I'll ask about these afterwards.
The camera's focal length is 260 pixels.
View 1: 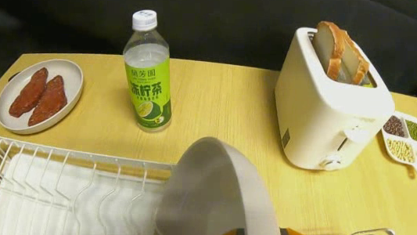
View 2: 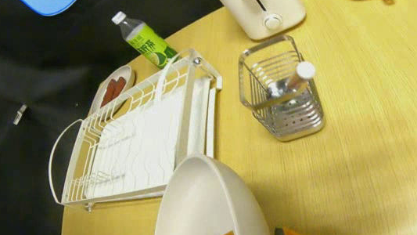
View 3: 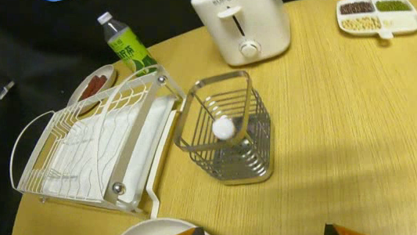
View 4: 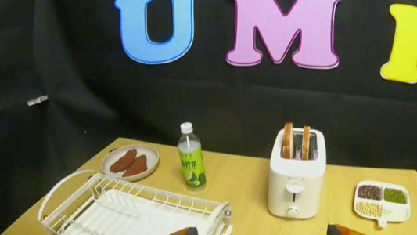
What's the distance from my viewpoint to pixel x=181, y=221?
0.539 metres
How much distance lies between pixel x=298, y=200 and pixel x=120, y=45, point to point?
0.810 metres
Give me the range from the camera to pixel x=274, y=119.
0.825 metres
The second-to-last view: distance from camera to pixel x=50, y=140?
0.660 metres
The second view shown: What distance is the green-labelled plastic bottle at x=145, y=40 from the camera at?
0.519 metres
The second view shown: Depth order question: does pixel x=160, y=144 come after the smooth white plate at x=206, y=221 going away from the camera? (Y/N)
Y
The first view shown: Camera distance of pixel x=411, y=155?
0.365 metres
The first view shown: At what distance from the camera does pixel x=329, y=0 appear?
0.477 metres
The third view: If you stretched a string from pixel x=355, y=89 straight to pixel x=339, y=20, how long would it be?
0.184 metres
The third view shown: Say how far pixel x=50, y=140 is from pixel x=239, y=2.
0.661 metres
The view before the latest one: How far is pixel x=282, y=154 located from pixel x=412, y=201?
0.152 metres
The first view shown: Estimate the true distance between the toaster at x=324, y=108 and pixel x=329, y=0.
0.385 metres
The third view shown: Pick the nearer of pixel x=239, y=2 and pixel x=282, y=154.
pixel x=282, y=154
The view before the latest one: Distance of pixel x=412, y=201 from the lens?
0.162 metres
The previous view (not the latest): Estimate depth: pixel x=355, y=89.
0.281 metres
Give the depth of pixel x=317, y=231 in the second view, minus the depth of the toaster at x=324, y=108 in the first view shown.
-0.045 metres
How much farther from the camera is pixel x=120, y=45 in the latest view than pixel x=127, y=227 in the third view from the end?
0.445 metres
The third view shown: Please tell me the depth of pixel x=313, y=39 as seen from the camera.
0.394 metres
